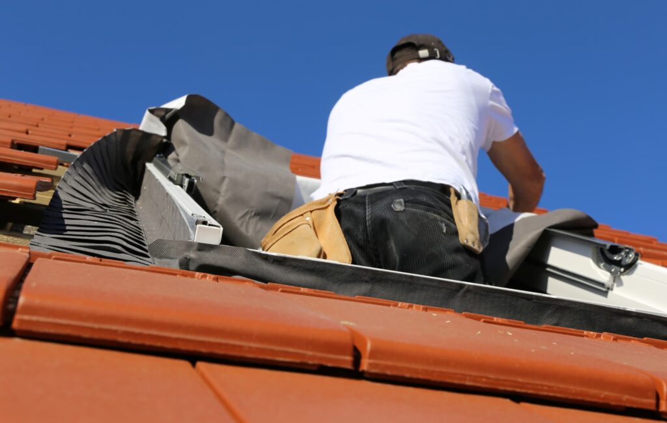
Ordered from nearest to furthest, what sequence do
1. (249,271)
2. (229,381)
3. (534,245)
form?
(229,381), (249,271), (534,245)

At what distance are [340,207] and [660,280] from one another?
43.5 inches

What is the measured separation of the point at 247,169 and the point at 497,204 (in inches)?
155

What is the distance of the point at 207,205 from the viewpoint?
251 centimetres

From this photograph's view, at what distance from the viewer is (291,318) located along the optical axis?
0.73m

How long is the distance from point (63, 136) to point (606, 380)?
12.6 feet

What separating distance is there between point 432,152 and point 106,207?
1.20 meters

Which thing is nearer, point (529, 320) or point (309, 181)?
point (529, 320)

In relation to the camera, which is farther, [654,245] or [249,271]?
[654,245]

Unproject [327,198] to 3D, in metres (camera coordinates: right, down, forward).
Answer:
(-0.02, -0.04, 2.10)

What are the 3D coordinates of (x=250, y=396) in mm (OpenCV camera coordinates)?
(-78, 174, 601)

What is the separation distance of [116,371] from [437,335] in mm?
406

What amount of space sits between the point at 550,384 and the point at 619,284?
174cm

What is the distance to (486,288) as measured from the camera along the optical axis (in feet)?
5.21

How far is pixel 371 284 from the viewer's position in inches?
61.2

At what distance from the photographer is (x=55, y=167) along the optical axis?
238cm

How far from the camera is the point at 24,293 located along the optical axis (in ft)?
2.05

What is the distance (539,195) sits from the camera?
9.87 ft

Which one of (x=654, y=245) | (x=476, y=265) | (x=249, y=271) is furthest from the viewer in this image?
(x=654, y=245)

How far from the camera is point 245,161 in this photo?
9.09 feet

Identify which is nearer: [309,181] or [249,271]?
[249,271]

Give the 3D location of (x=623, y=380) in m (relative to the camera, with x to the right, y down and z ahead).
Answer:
(0.36, 0.21, 0.79)

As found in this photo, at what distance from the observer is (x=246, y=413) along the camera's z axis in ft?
1.80
